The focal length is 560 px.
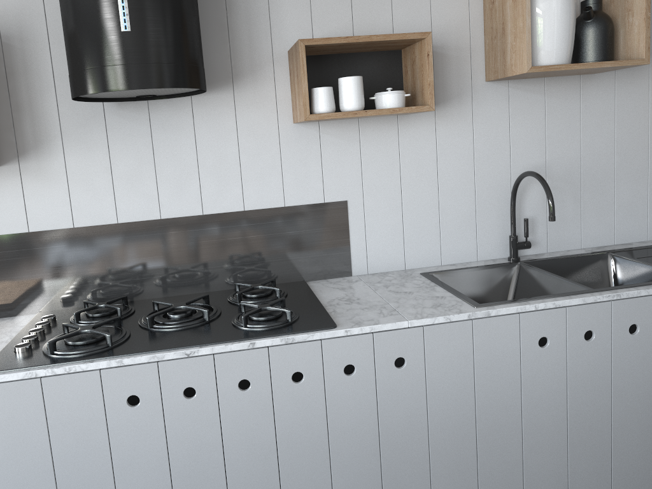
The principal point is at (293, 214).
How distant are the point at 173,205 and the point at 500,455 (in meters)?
1.37

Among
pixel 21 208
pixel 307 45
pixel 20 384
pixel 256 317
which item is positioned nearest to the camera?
pixel 20 384

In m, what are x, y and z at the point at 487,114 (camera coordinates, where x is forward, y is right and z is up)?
(2.20, 0.76, 0.39)

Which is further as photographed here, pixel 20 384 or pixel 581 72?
pixel 581 72

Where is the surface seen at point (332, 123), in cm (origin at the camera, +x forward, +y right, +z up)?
(211, 14, 34)

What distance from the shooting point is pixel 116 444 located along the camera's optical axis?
155 cm

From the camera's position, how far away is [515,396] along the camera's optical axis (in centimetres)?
172

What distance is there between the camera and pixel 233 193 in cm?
208

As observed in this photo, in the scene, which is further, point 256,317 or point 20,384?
point 256,317

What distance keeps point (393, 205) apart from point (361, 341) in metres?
0.71

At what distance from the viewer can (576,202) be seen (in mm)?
2301

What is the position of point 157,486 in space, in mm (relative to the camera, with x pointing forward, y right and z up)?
(1586, -381, -768)

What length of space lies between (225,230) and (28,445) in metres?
0.93

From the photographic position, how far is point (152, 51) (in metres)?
1.59

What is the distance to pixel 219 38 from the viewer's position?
2.01m

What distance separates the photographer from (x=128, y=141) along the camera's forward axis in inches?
78.9

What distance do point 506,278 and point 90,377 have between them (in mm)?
1524

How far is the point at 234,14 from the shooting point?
2004mm

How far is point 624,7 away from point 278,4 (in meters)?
1.25

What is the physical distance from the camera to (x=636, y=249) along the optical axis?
224cm

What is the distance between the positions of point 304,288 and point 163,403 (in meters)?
0.69

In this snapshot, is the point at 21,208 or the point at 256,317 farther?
the point at 21,208

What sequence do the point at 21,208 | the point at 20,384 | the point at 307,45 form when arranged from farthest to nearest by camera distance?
1. the point at 21,208
2. the point at 307,45
3. the point at 20,384
